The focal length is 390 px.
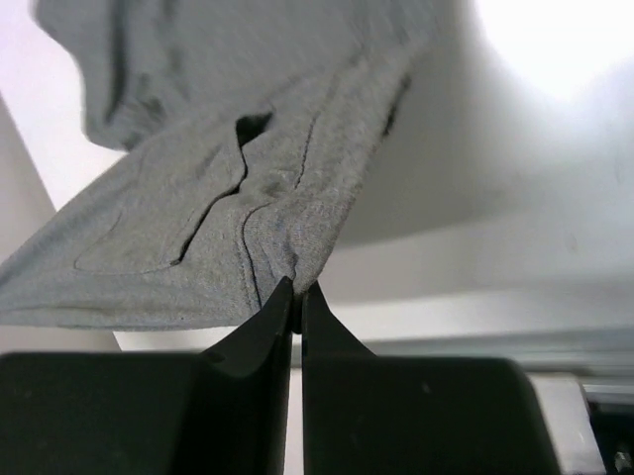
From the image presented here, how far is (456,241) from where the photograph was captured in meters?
0.278

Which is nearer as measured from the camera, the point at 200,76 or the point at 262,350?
the point at 262,350

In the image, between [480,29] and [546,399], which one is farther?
[546,399]

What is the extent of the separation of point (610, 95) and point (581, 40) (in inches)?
1.30

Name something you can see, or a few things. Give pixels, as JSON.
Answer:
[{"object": "cloth", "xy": [228, 218]}]

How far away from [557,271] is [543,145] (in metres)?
0.079

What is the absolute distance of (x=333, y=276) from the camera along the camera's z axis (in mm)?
355

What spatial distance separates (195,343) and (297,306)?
436mm

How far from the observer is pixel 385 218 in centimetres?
30.5

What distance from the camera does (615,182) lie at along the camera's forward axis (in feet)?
0.695

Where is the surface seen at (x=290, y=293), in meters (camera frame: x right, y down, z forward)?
(-0.008, 0.016, 0.126)

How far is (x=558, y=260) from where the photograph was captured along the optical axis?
0.241 meters

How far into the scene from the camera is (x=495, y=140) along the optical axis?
242mm

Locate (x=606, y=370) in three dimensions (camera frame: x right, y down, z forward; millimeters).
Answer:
(185, 81, 246)

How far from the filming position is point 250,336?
0.294 feet

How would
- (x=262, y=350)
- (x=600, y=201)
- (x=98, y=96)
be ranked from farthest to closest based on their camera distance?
1. (x=98, y=96)
2. (x=600, y=201)
3. (x=262, y=350)

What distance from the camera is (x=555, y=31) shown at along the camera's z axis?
8.15 inches

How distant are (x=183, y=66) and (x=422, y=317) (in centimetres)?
28.8
